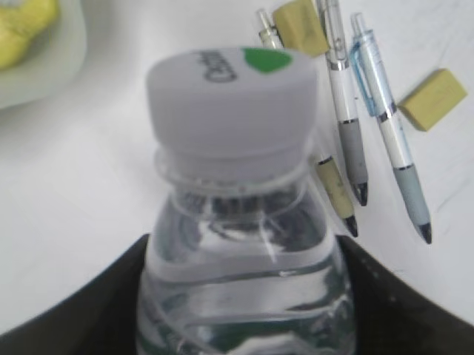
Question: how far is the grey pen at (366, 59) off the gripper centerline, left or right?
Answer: 6.8 cm right

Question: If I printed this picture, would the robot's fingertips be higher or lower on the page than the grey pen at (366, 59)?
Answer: lower

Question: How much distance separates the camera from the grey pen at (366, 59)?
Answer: 20.2 cm

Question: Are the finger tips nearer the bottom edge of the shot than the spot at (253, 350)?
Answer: no

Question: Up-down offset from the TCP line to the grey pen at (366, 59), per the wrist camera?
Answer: 5.7 cm up

